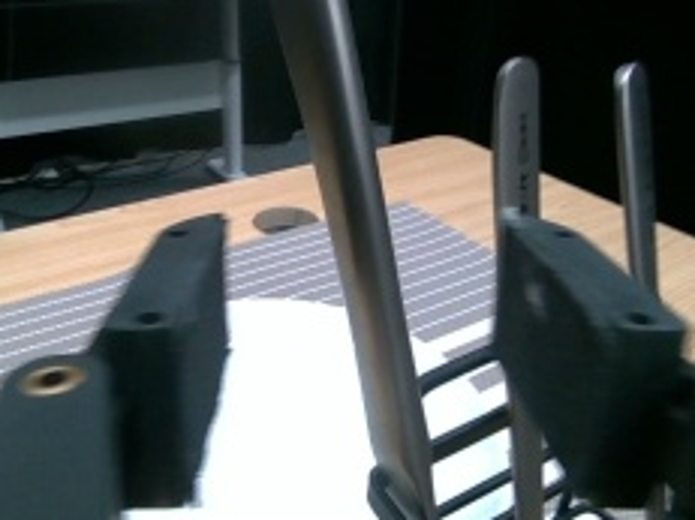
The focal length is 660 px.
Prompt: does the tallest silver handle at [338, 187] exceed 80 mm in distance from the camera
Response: Yes.

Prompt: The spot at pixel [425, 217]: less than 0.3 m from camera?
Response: No.

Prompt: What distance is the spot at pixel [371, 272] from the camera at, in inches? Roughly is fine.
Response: The spot at pixel [371, 272] sits about 4 in away.

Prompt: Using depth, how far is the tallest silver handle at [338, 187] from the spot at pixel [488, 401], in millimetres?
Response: About 254 mm, straight-line.

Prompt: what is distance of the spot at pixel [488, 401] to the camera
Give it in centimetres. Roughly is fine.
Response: About 33 cm.

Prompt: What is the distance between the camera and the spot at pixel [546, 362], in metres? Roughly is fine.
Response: Roughly 0.09 m.

